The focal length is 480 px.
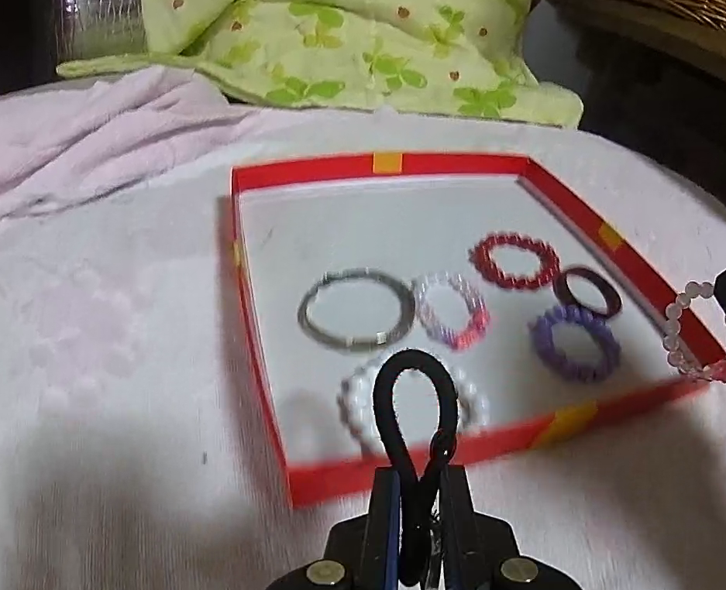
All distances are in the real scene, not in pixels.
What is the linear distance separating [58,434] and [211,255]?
0.528ft

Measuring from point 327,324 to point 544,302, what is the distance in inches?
5.40

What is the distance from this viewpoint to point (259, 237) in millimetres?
323

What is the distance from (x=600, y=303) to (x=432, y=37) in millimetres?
623

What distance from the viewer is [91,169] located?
416 millimetres

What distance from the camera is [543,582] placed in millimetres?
64

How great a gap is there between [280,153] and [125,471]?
368 millimetres

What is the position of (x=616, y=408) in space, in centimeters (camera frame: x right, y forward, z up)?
(12.3, 20.4, -5.3)

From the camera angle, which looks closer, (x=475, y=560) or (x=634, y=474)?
(x=475, y=560)

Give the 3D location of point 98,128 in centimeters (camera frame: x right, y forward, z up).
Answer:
(-27.5, 41.8, 18.0)

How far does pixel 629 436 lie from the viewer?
0.213 metres

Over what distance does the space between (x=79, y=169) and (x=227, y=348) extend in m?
0.310

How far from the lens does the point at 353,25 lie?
702mm

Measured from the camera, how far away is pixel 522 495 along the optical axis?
0.186 metres

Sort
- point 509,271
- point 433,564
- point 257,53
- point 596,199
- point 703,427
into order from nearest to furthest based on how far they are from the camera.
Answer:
point 433,564
point 703,427
point 509,271
point 596,199
point 257,53

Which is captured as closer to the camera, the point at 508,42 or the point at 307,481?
the point at 307,481

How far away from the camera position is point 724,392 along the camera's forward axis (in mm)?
244

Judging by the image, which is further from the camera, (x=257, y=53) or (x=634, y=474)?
(x=257, y=53)

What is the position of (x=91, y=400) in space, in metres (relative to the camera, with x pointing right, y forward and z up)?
(-0.141, 0.213, -0.049)

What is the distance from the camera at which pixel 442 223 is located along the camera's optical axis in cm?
34.9

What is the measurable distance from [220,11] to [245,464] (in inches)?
30.58

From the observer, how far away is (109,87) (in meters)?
0.438

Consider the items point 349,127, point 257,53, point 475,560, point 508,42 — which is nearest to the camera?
point 475,560
